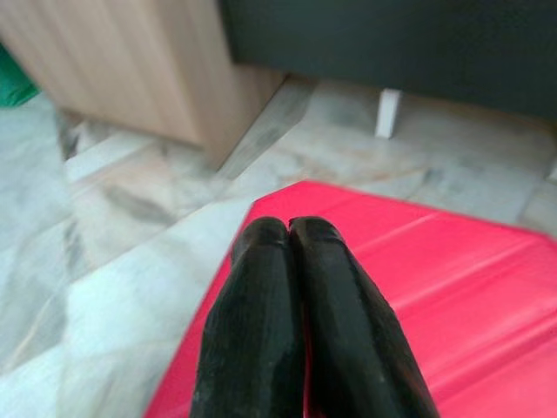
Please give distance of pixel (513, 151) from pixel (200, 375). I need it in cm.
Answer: ~100 cm
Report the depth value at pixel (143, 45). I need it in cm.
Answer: Estimated at 69 cm.
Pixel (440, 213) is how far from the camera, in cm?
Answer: Depth: 27 cm.
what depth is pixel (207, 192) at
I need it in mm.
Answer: Its depth is about 891 mm.
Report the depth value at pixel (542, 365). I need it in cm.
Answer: 20 cm or so.
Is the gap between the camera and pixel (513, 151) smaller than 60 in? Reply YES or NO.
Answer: YES
